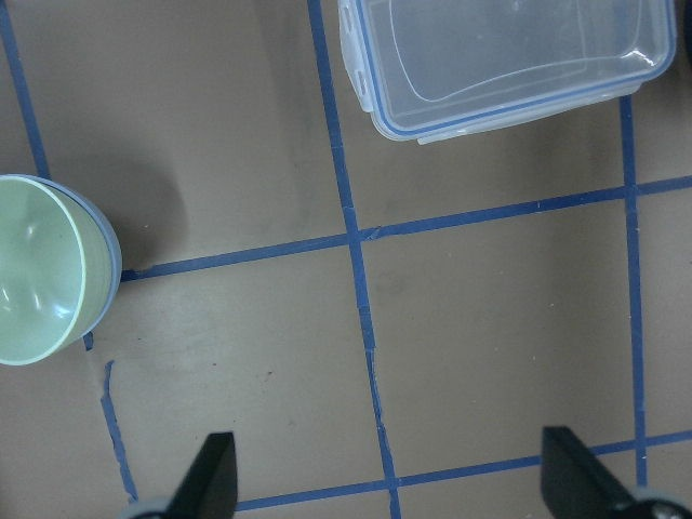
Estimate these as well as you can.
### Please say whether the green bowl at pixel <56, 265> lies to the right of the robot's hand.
no

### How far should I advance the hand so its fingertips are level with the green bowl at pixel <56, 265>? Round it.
~27 cm

